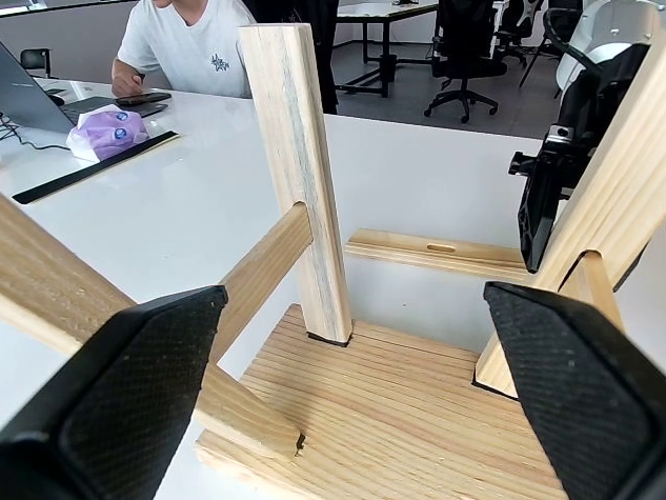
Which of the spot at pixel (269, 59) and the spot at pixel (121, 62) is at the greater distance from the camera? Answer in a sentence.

The spot at pixel (121, 62) is deeper.

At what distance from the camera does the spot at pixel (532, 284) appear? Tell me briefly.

Depth: 18.8 centimeters.

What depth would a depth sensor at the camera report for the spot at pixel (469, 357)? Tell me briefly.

Approximately 24.3 centimeters.

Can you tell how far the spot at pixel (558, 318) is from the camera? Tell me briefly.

Roughly 6.3 centimeters from the viewpoint.

